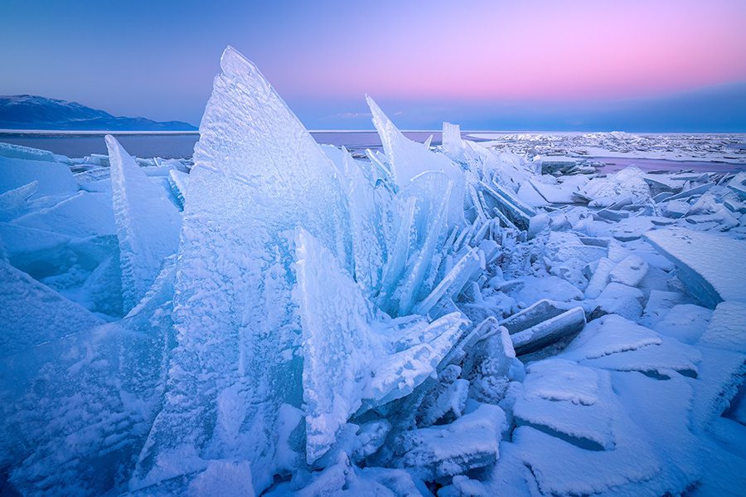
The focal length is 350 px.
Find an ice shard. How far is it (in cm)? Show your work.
Pixel: (355, 347)
Edges: (302, 229), (376, 405)
Size in the image = sqrt((376 - 302)**2 + (405 - 229)**2) = 191 px
Physical size ~ 55.0 cm
Distance = focal length * physical size / size in the image = 350 * 55.0 / 191 = 100.8 cm
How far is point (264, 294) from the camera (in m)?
1.022
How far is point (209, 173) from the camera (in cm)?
96.4
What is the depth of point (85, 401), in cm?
84.5
